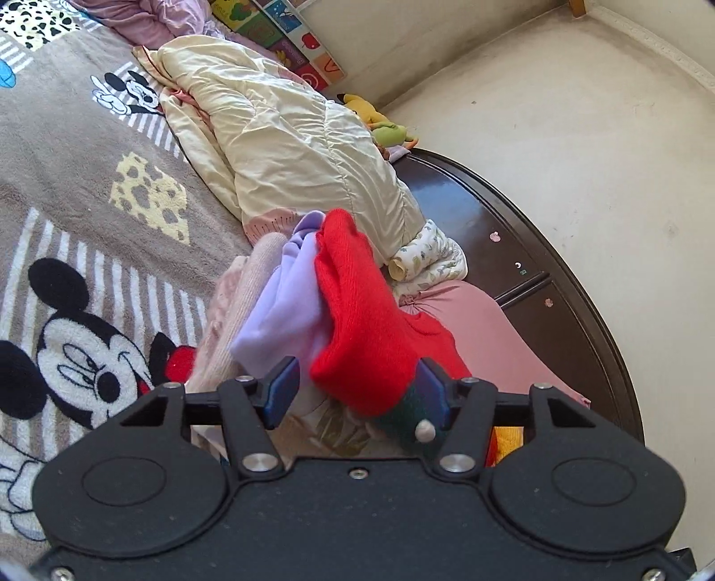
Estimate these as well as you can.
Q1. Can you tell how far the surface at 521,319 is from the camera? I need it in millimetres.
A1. Roughly 880 mm

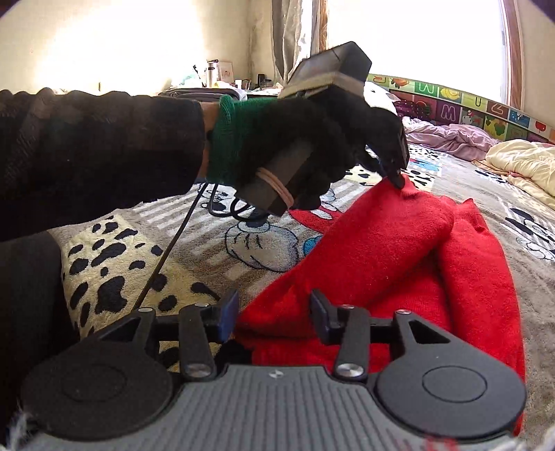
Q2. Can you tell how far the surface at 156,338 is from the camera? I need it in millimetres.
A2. Roughly 77 mm

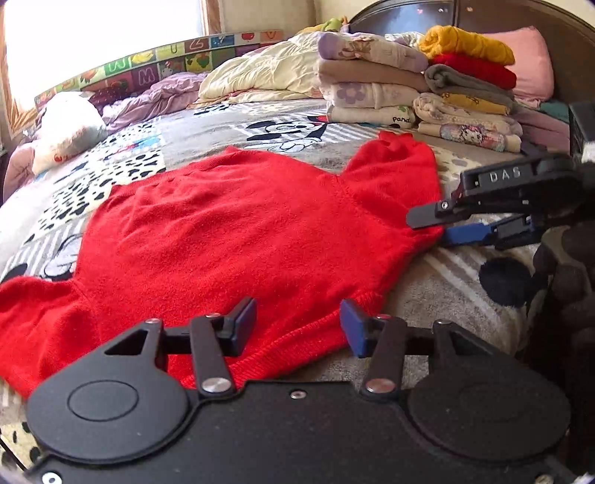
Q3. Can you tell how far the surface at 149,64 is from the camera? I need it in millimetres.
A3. Roughly 1248 mm

